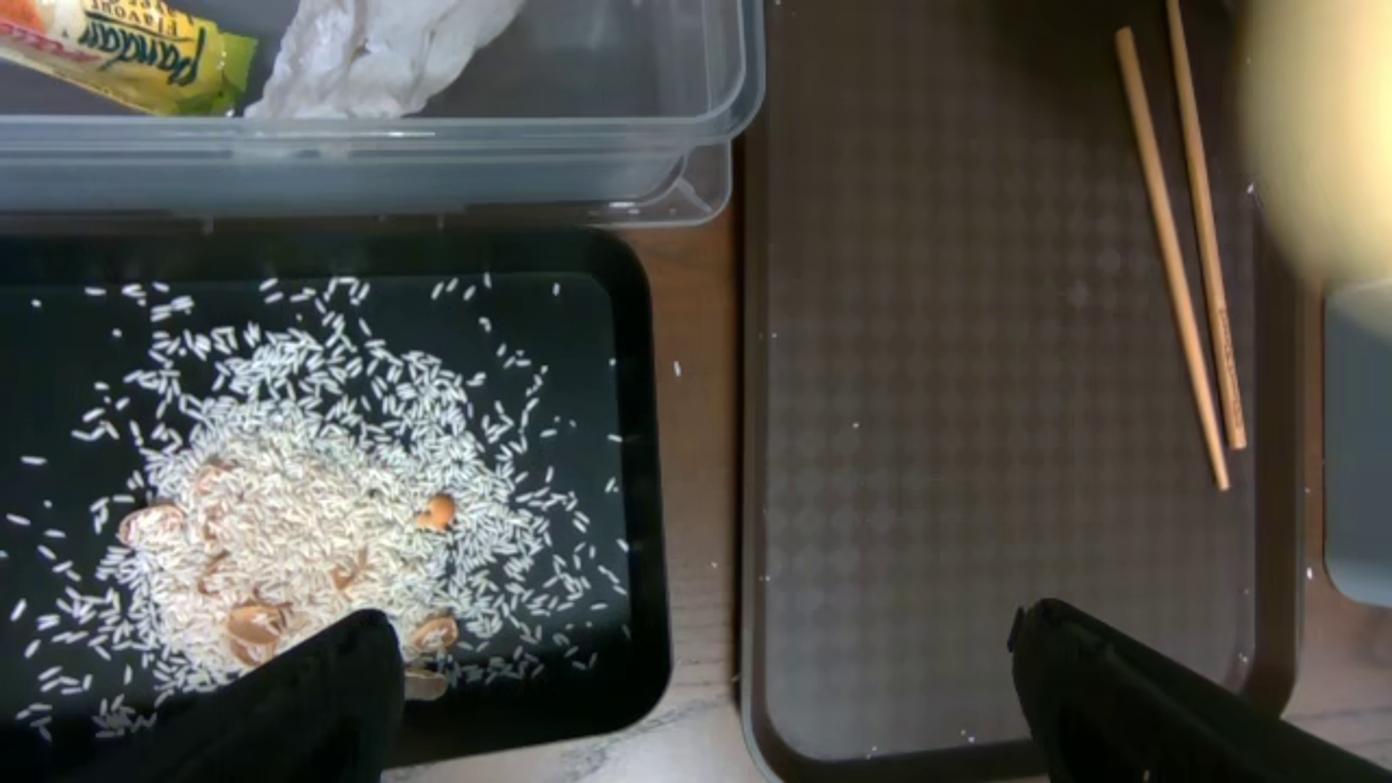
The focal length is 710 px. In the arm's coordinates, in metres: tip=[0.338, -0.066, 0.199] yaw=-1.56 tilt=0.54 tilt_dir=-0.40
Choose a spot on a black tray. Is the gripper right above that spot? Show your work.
Black tray: at (581, 329)
Where the gripper would land: (582, 490)
Error right in the picture ~ -0.001 m
Error up in the picture ~ 0.067 m
Picture right, in the arm's axes = (cos(yaw), sin(yaw)) = (cos(-1.56), sin(-1.56)) = (0.011, -1.000)
Picture up, in the arm's axes = (-sin(yaw), cos(yaw)) = (1.000, 0.011)
Move = error right * picture right + error up * picture up = -0.001 * (0.011, -1.000) + 0.067 * (1.000, 0.011) = (0.067, 0.002) m
Target = tip + move = (0.338, -0.066) + (0.067, 0.002) = (0.405, -0.064) m
Distance to move = sqrt(0.067**2 + 0.002**2) = 0.067 m
Lined up (within 0.02 m)? 0.067 >= 0.02, so no
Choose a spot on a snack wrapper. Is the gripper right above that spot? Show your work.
Snack wrapper: at (133, 51)
Where the gripper would land: (582, 490)
Error right in the picture ~ -0.159 m
Error up in the picture ~ 0.156 m
Picture right, in the arm's axes = (cos(yaw), sin(yaw)) = (cos(-1.56), sin(-1.56)) = (0.011, -1.000)
Picture up, in the arm's axes = (-sin(yaw), cos(yaw)) = (1.000, 0.011)
Move = error right * picture right + error up * picture up = -0.159 * (0.011, -1.000) + 0.156 * (1.000, 0.011) = (0.154, 0.161) m
Target = tip + move = (0.338, -0.066) + (0.154, 0.161) = (0.492, 0.095) m
Distance to move = sqrt(0.154**2 + 0.161**2) = 0.223 m
Lined up (within 0.02 m)? 0.223 >= 0.02, so no
